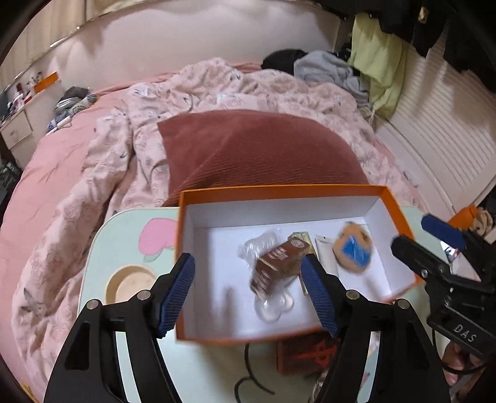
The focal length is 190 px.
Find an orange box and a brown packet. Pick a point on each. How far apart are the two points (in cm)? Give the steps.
Orange box: pixel (279, 190), depth ≈ 17.8 cm
Brown packet: pixel (276, 267), depth ≈ 14.5 cm
Difference across the image ≈ 6.4 cm
Depth difference = 17.8 − 14.5 = 3.3 cm
Straight-line distance = √(difference across the image² + depth difference²) = √(6.4² + 3.3²) = 7.2 cm
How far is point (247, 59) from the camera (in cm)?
88.5
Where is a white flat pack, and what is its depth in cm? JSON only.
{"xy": [325, 253], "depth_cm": 20.1}
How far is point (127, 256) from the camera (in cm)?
18.9
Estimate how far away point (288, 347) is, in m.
0.125
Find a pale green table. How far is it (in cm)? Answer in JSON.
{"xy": [124, 279], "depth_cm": 17.7}
